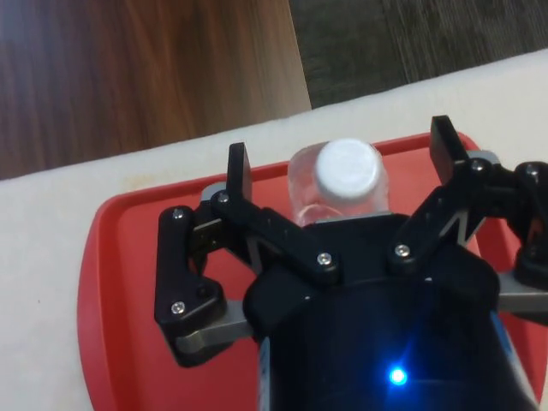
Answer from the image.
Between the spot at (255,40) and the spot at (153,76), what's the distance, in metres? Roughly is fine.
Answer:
0.11 metres
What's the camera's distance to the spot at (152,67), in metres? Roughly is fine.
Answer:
0.54 metres
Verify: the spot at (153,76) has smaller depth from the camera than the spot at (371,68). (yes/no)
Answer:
yes
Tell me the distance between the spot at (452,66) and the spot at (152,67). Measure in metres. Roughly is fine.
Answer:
0.97 metres
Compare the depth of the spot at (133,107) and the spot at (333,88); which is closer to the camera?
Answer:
the spot at (133,107)
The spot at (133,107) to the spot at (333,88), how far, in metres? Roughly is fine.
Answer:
0.84 metres
